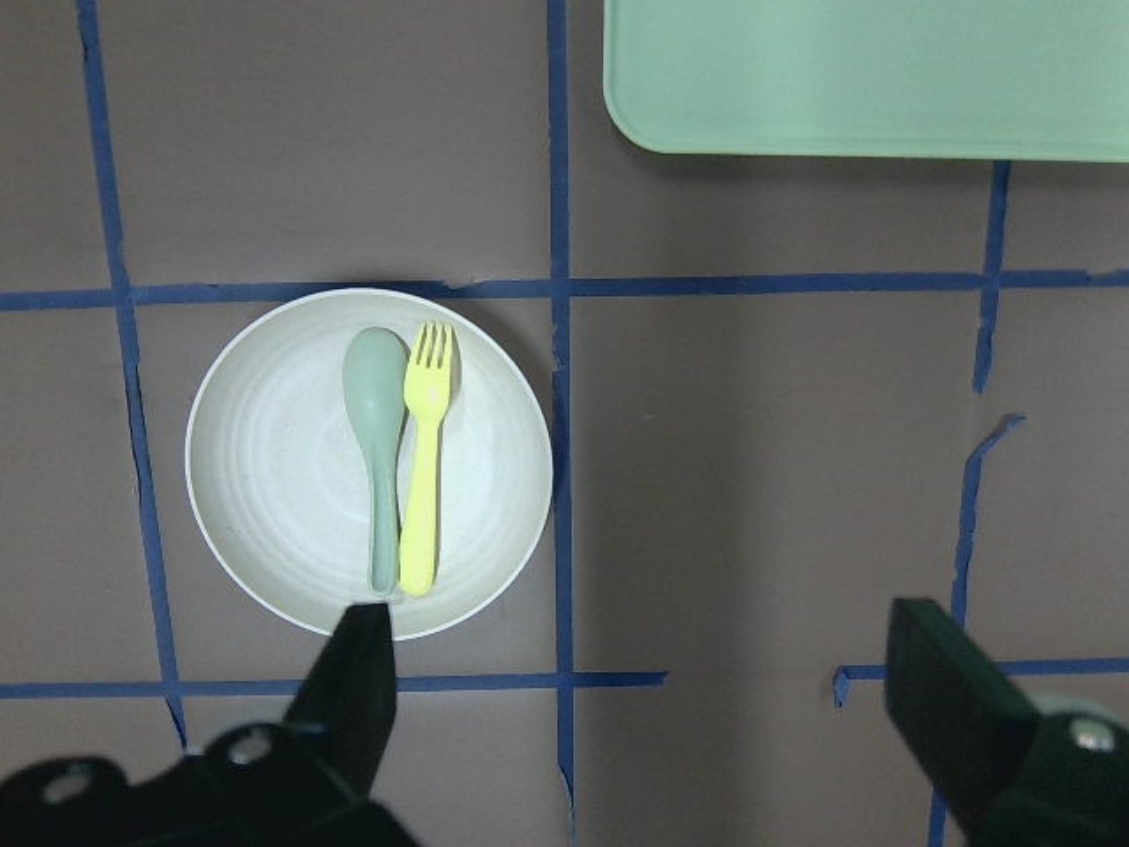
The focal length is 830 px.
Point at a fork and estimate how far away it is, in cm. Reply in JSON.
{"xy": [429, 360], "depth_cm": 44.3}
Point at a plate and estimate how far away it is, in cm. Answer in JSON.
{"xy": [272, 454], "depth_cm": 46.8}
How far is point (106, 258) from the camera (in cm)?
44.2
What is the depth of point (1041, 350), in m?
0.465
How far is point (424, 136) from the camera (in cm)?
43.2
